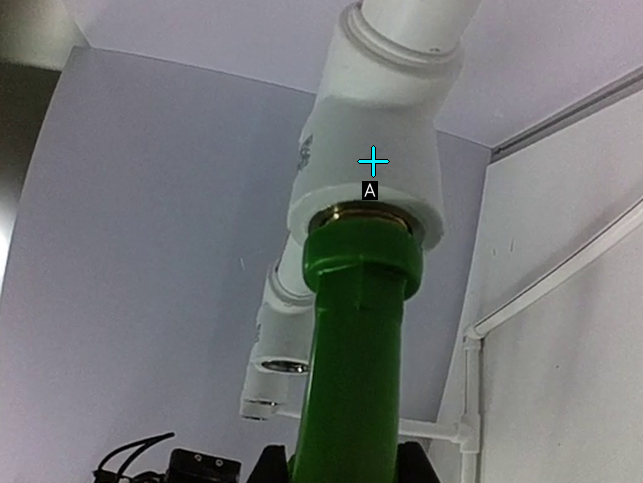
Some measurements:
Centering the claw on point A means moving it 0 centimeters right and 6 centimeters up.
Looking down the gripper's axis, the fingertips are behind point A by 3 centimeters.
